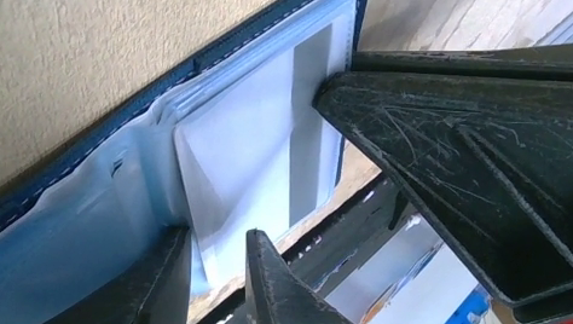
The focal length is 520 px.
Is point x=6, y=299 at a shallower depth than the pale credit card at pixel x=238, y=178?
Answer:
yes
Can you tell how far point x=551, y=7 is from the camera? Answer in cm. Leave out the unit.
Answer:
37.0
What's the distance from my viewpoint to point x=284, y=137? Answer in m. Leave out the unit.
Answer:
0.152
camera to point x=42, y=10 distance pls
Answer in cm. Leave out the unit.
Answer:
7.3
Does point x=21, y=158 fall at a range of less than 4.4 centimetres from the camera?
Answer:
no
